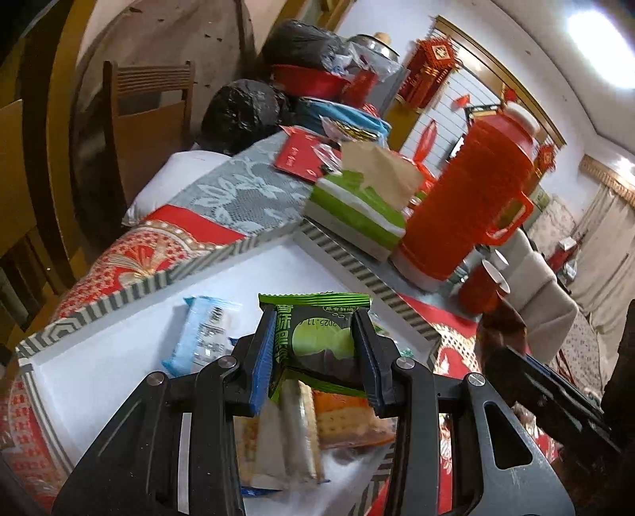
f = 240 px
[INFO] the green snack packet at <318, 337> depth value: 112 mm.
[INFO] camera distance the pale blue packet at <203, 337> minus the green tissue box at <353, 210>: -202 mm.
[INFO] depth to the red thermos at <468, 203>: 300 mm.
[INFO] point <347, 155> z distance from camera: 359 mm.
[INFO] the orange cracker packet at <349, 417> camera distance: 139 mm.
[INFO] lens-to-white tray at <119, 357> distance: 127 mm.
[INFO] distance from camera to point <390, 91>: 1585 mm.
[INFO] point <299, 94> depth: 1058 mm.
